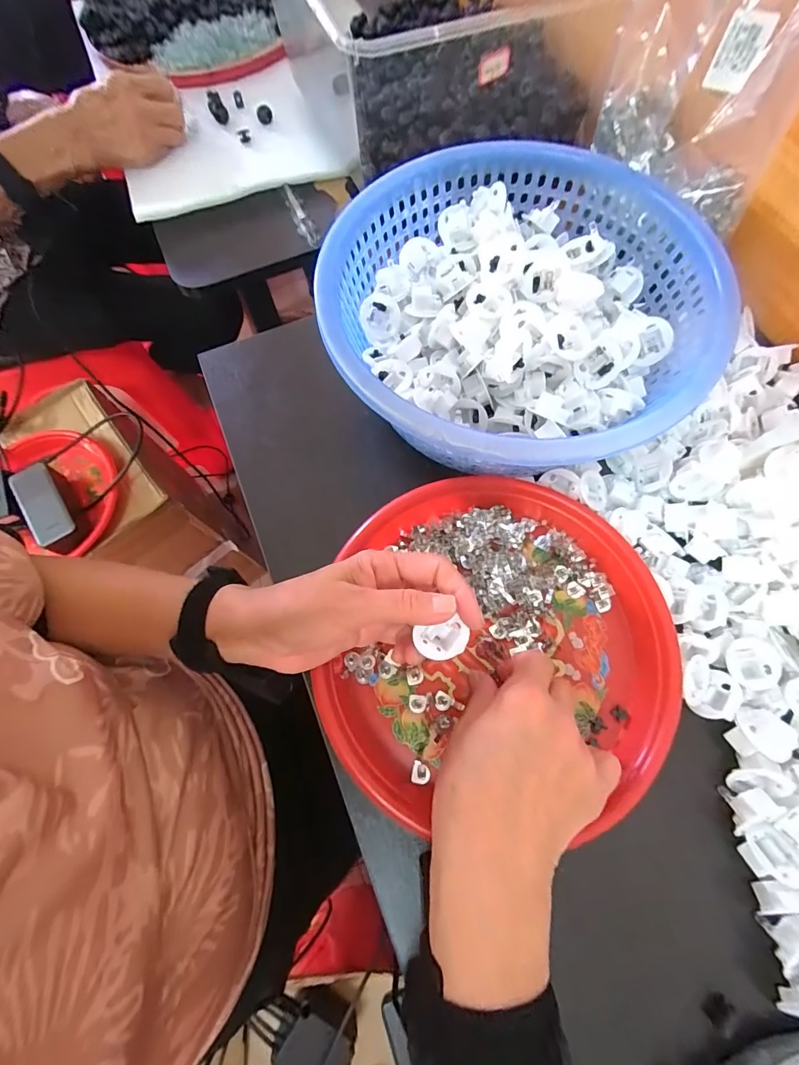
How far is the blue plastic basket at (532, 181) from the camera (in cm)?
33.5
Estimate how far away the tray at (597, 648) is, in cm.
30.2
